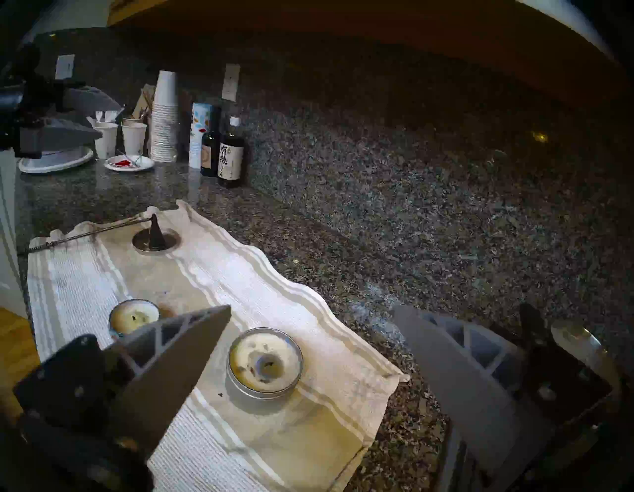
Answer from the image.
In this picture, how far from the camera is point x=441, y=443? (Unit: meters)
Maybe 0.249 meters.
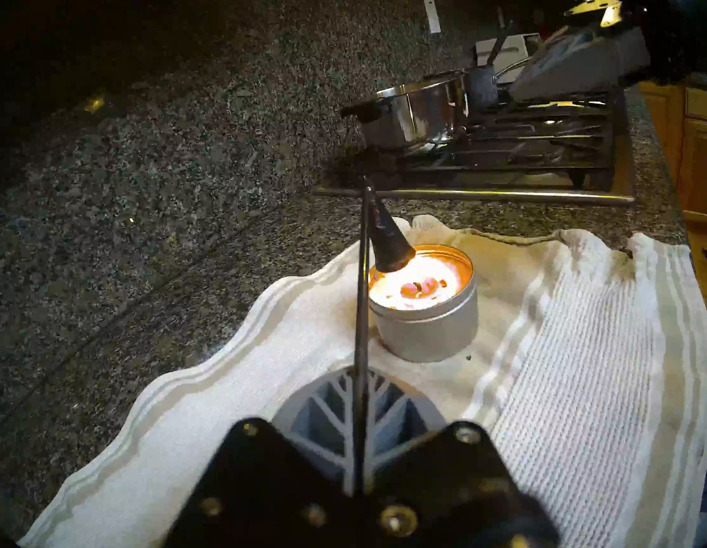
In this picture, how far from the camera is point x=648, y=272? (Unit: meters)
Maybe 0.201 meters.
